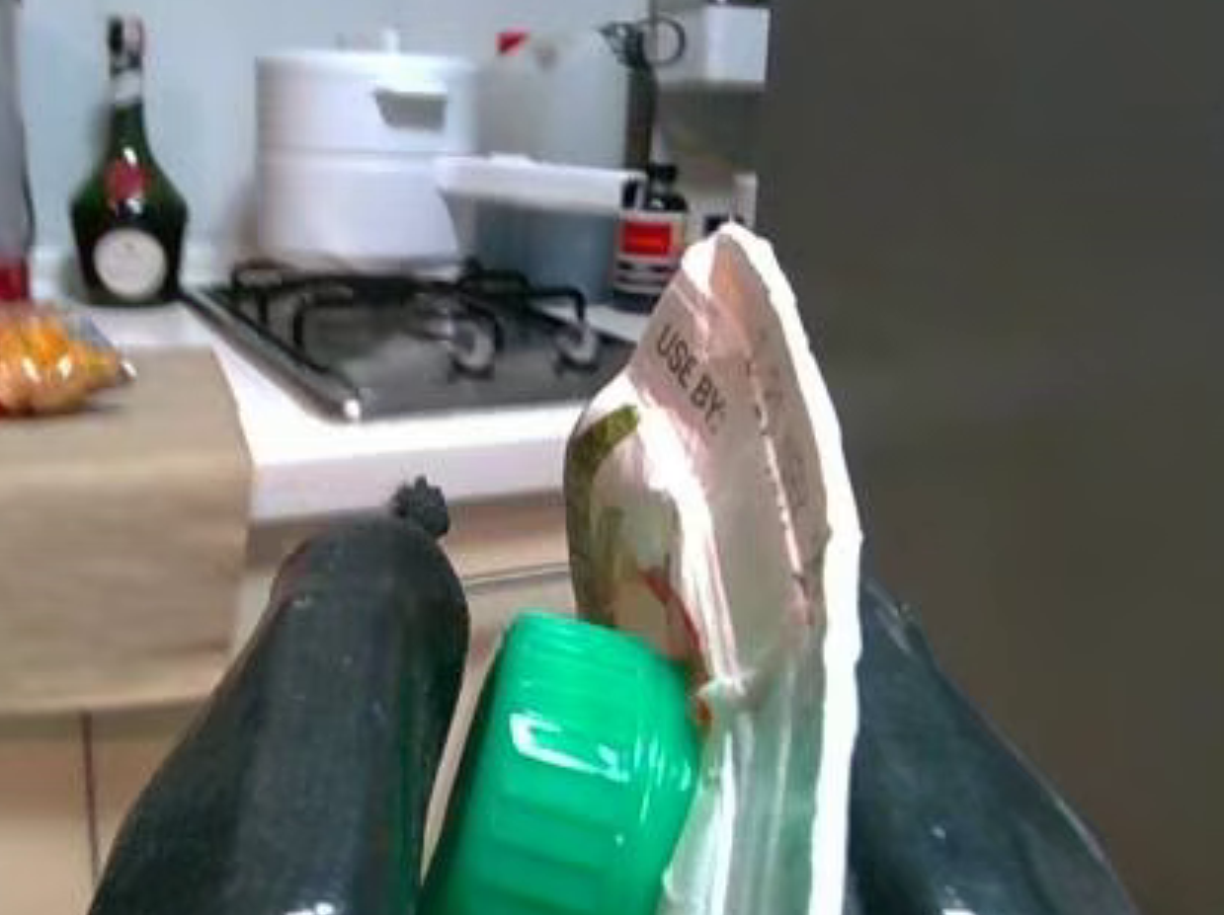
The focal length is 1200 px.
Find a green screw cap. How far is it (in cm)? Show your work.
Pixel: (576, 783)
Opposite edges: (444, 817), (663, 872)
Size in the image = √((663 − 444)² + (872 − 817)²) = 226 px
True size ≈ 1.4 cm
Distance from the camera = focal length × true size ÷ size in the image = 1200 × 1.4 ÷ 226 = 7.4 cm
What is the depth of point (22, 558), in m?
0.56
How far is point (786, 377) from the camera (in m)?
0.08
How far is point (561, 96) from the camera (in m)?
1.05
